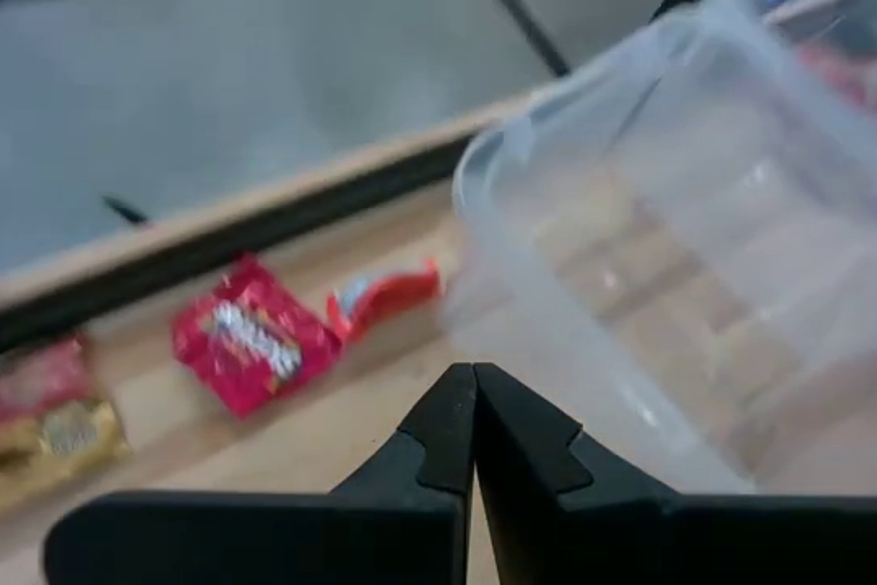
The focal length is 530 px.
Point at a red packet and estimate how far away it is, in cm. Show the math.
Location: (255, 343)
Edges: (206, 296), (297, 387)
Size in the image = √((297 - 206)² + (387 - 296)²) = 129 px
True size ≈ 7.3 cm
Depth = focal length × true size / size in the image = 530 × 7.3 / 129 = 30.0 cm
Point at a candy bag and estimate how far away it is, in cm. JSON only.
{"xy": [31, 424], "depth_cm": 25.9}
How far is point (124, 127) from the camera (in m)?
1.27
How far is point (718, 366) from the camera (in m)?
0.36
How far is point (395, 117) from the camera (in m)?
1.44
